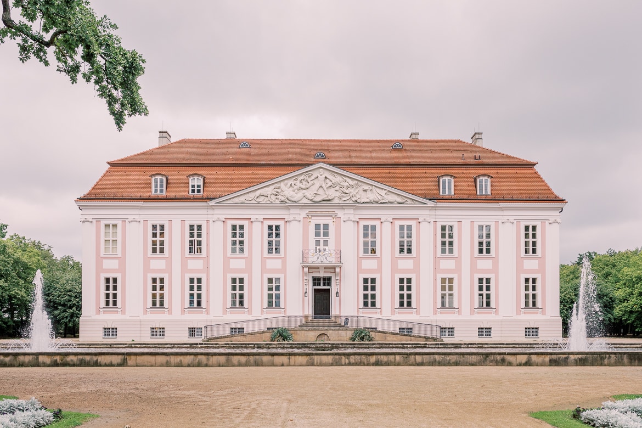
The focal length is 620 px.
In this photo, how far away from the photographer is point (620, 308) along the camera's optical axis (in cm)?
4231

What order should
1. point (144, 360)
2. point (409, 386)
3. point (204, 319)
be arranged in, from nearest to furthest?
point (409, 386)
point (144, 360)
point (204, 319)

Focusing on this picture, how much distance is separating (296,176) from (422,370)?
20459mm

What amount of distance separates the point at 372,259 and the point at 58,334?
820 inches

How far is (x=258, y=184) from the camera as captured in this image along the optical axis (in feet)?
126

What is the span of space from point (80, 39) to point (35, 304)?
31.8 meters

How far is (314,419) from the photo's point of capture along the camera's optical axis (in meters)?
12.7

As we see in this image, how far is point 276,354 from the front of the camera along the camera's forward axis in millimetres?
21281

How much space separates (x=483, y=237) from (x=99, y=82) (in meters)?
28.4

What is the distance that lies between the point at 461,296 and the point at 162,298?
60.7 ft

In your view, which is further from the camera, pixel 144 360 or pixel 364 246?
pixel 364 246

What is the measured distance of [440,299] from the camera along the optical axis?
38375mm

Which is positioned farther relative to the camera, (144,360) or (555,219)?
(555,219)

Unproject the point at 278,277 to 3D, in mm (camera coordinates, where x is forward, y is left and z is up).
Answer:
(38406, 2633, -3925)

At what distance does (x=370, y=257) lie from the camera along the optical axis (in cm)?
3859

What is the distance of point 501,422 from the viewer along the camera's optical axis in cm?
1258

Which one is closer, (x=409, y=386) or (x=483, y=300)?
(x=409, y=386)

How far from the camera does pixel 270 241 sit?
38.7 meters

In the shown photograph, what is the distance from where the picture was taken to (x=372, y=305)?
3831 centimetres

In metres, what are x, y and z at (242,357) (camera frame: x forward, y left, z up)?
(21.17, 2.69, -4.90)

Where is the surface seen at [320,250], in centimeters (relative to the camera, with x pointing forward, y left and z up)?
(3825, 5, -225)

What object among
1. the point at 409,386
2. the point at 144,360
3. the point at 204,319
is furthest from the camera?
the point at 204,319

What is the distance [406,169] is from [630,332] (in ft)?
73.8
